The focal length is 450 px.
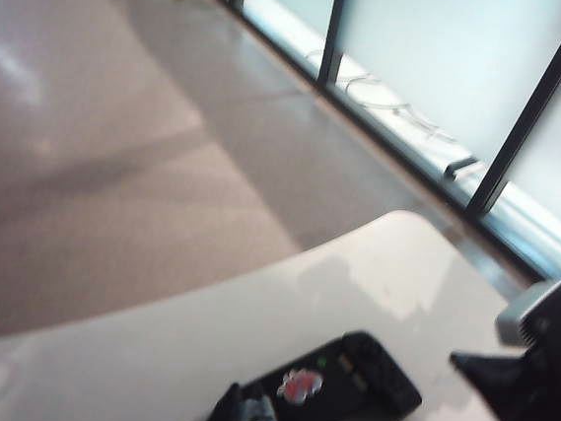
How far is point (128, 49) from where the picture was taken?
7.559 feet

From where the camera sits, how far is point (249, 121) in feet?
6.632

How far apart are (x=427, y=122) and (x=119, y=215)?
1.384 meters

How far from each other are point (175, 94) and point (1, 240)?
100.5 cm

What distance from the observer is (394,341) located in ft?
1.922

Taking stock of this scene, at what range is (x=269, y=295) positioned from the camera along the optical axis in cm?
61.0

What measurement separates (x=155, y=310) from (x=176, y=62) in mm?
1967

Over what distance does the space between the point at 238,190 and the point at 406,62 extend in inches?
32.92

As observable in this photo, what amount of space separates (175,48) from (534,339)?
2.381 metres

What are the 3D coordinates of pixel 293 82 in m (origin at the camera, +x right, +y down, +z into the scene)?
(0.066, -0.660, 2.324)

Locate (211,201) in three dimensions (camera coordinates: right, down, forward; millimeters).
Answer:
(-251, -32, 1629)

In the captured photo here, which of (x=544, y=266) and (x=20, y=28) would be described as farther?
(x=20, y=28)

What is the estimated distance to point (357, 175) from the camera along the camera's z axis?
186.7 centimetres

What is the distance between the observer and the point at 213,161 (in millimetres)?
1794

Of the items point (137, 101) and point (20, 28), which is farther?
point (20, 28)

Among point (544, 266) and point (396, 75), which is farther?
point (396, 75)

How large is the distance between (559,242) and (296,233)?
34.72 inches

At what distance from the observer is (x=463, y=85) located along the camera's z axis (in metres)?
1.602

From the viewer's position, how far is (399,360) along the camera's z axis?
567 millimetres

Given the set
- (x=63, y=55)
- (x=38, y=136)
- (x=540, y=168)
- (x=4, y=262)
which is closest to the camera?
(x=4, y=262)

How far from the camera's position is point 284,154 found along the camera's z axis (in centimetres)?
189.3

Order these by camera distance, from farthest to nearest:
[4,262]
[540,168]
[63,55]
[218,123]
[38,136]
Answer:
[63,55]
[218,123]
[38,136]
[540,168]
[4,262]

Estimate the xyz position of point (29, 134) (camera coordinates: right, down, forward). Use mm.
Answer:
(-959, -289, 1741)
